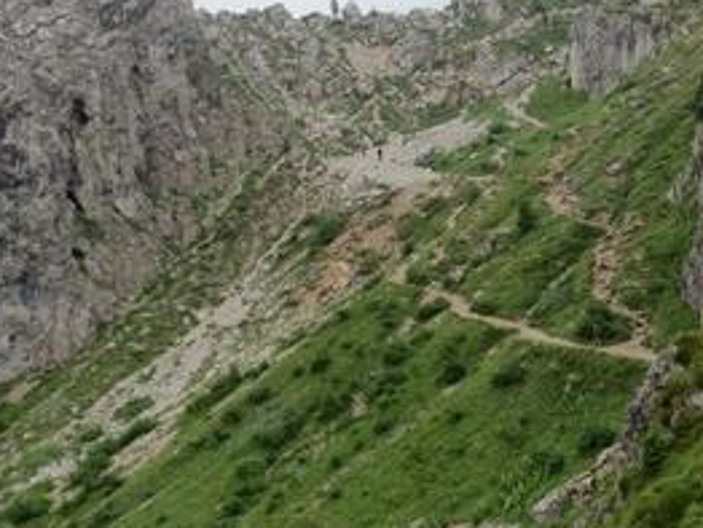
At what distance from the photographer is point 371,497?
51285mm

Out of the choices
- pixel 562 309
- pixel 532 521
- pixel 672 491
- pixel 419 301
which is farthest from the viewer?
pixel 419 301

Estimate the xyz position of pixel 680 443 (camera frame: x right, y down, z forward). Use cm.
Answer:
(891, 487, 3064)

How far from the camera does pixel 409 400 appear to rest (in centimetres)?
6245

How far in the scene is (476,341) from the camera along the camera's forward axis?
66.0 m

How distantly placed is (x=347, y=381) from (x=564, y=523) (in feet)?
108

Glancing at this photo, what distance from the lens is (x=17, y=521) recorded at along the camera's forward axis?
78.7 meters

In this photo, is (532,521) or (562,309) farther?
(562,309)

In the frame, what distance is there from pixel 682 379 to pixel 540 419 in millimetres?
19574

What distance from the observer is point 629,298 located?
220ft

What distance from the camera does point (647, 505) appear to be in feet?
87.4

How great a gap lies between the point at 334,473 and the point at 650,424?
86.5ft

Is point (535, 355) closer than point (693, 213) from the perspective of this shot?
Yes

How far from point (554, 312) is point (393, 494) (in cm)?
2090

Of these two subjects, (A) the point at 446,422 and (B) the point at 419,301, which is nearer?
(A) the point at 446,422

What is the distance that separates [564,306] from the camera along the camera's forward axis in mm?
67908

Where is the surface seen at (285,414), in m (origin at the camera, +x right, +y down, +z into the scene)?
(-3.96, 9.15, 69.65)

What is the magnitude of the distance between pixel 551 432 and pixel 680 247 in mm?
27799

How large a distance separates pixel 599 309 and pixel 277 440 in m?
20.0

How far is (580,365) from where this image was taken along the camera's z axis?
183 feet

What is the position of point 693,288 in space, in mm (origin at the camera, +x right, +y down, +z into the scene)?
(19825, 1411, 65464)

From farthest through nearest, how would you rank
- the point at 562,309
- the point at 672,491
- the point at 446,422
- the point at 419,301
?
the point at 419,301, the point at 562,309, the point at 446,422, the point at 672,491

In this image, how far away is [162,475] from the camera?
72.1 metres
